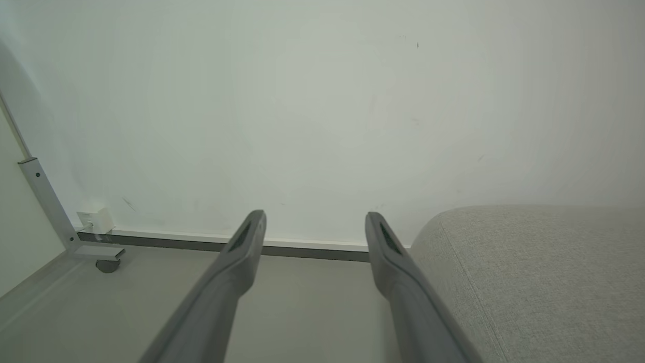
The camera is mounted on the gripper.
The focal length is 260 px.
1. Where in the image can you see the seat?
(547, 276)
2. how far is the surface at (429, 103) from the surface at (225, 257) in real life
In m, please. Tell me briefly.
0.601 m
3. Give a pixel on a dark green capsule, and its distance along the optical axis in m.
This image doesn't seem to have a dark green capsule in it.
